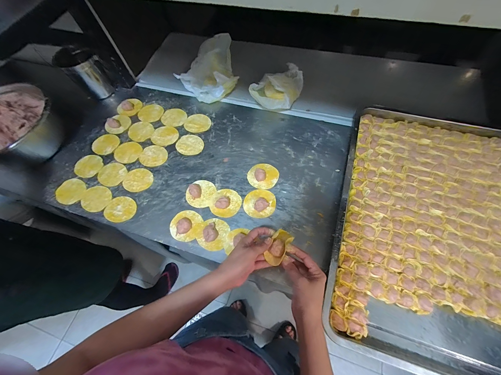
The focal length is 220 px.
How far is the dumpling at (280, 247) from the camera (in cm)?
43.7
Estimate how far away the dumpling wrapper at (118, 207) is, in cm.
58.6
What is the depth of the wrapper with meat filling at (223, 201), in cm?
56.7
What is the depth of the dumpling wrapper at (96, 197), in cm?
61.0
